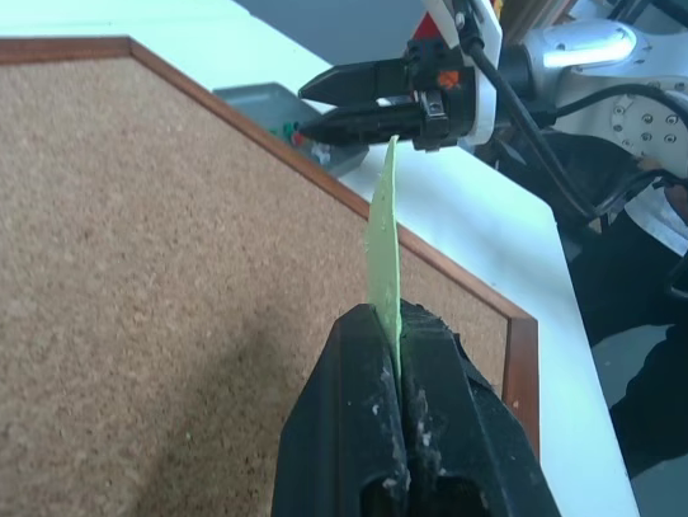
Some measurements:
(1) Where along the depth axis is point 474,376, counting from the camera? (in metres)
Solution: 0.070 m.
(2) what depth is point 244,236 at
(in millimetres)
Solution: 205 mm.
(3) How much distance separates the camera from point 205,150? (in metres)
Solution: 0.244 m.
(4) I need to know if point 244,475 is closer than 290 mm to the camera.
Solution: Yes.
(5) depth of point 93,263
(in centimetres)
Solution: 15.4 cm.
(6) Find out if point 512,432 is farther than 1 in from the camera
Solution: Yes.
